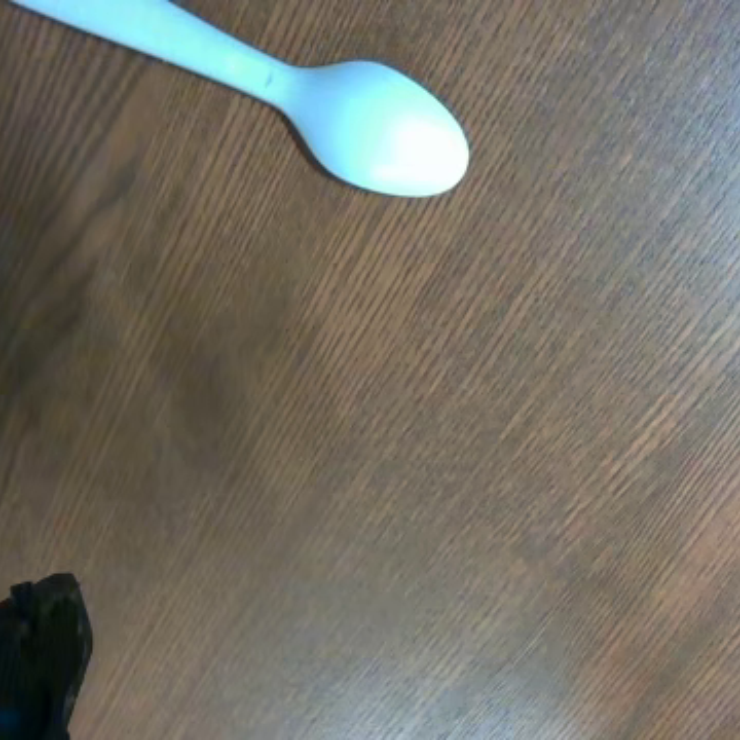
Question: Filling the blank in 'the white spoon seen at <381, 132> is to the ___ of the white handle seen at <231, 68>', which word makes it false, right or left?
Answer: left

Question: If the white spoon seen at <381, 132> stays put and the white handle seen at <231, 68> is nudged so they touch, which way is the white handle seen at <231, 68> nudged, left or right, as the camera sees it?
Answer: right

